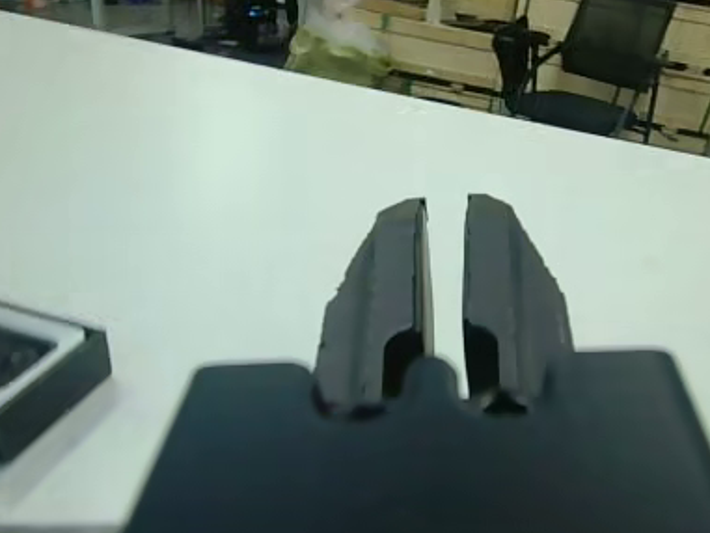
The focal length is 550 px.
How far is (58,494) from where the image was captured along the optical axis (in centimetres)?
19.0

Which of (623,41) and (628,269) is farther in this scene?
(623,41)

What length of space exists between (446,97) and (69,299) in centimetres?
270.4

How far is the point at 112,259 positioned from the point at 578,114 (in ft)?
7.02

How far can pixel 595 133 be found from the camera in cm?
196.9

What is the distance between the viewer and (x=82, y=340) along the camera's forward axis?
0.727 feet

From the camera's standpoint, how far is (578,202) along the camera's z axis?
427 millimetres

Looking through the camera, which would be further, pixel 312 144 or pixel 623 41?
pixel 623 41

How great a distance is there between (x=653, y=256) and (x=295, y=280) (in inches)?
9.54

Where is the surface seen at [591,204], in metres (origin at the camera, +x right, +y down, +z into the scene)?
(0.193, -0.051, 0.428)

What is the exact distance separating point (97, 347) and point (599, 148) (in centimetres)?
51.5

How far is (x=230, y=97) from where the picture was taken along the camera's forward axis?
594mm

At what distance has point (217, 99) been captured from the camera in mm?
582

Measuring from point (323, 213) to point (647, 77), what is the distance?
2.21 metres

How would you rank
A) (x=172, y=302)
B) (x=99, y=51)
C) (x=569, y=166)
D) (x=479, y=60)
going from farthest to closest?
(x=479, y=60)
(x=99, y=51)
(x=569, y=166)
(x=172, y=302)

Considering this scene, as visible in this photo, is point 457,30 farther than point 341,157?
Yes

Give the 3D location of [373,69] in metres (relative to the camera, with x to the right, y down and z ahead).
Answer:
(0.085, -0.924, 2.568)

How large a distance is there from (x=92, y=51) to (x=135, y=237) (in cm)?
48.6

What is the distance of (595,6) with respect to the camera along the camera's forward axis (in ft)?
7.29

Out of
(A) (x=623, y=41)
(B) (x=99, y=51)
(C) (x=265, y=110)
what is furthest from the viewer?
(A) (x=623, y=41)

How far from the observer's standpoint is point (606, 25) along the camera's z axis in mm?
2194

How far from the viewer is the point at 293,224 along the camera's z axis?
0.36 meters

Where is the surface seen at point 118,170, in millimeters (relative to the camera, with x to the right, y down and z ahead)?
(-162, -67, 412)
